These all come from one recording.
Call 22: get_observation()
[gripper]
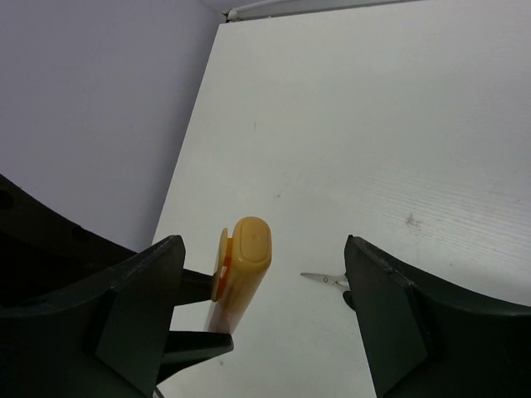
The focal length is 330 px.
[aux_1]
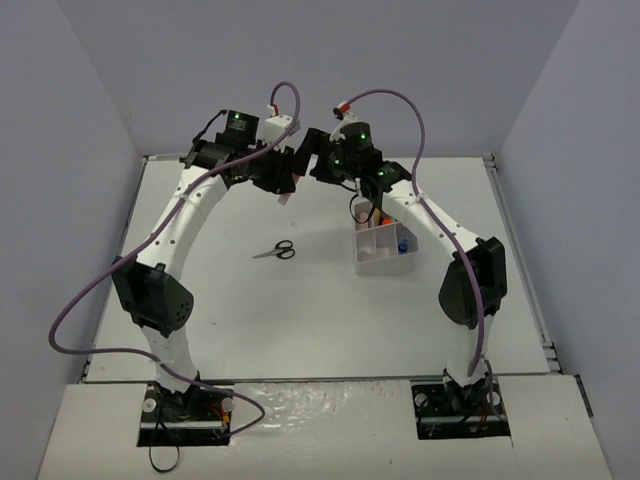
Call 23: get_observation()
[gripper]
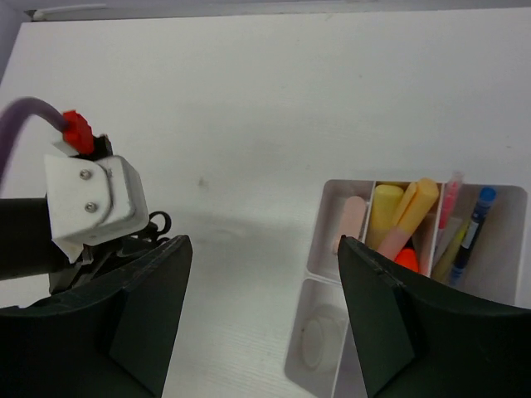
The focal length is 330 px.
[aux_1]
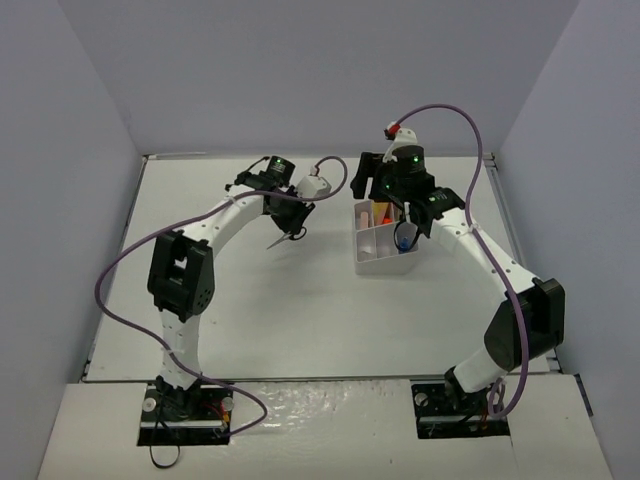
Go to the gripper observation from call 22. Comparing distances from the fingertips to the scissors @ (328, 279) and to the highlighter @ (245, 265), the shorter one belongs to the highlighter.
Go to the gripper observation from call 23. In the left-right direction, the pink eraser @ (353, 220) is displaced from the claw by 90 mm right.
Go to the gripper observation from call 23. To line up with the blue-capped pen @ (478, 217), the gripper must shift right.
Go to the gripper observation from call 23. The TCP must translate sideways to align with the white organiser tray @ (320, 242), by 59 mm right.
